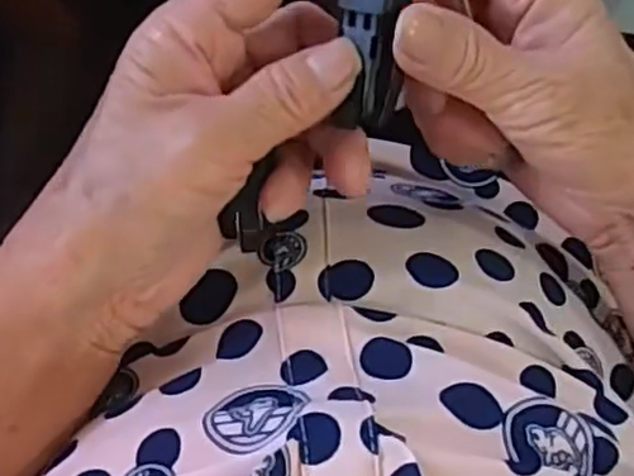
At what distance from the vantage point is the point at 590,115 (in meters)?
0.240

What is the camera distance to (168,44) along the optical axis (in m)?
0.231

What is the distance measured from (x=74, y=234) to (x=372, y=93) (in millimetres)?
99

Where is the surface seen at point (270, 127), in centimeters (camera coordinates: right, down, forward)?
(-1.4, -3.3, 23.0)

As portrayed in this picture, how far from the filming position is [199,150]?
0.715 feet

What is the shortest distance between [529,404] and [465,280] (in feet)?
0.167

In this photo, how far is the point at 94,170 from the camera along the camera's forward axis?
0.221 meters

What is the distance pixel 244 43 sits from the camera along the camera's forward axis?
0.253m

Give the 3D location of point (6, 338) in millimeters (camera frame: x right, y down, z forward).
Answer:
(-90, 29, 230)

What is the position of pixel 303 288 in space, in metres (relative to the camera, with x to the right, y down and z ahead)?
(-0.005, 0.016, 0.271)

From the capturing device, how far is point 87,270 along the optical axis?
0.734ft

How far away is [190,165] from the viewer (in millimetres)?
219

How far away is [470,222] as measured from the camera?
12.27 inches

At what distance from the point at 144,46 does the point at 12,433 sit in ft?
0.406

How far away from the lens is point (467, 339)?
27.1 cm
